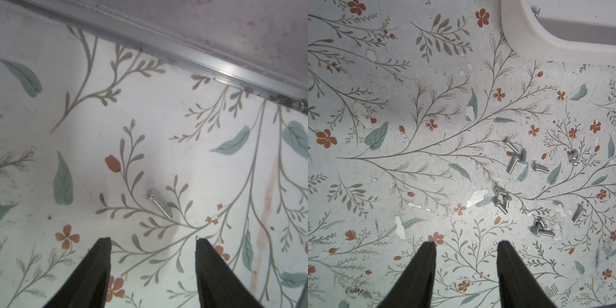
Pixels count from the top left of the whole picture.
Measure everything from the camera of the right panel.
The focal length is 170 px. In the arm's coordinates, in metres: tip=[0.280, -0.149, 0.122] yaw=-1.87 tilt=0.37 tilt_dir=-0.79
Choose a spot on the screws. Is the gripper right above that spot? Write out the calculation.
Screws: at (512, 164)
Spot straight below the gripper: (452, 183)
Error right in the image ≈ 0.075 m
Error up in the image ≈ 0.019 m
Image right, in the arm's axes = (cos(yaw), sin(yaw)) = (cos(-1.87), sin(-1.87)) = (-0.295, -0.956)
Image up, in the arm's axes = (-sin(yaw), cos(yaw)) = (0.956, -0.295)
Move = error right × image right + error up × image up = 0.075 × (-0.295, -0.956) + 0.019 × (0.956, -0.295) = (-0.004, -0.077) m
Target = tip + move = (0.280, -0.149) + (-0.004, -0.077) = (0.276, -0.226) m
Length of the move = √((-0.004)² + (-0.077)²) = 0.077 m
Lined up (within 0.02 m)? 0.077 ≥ 0.02, so no
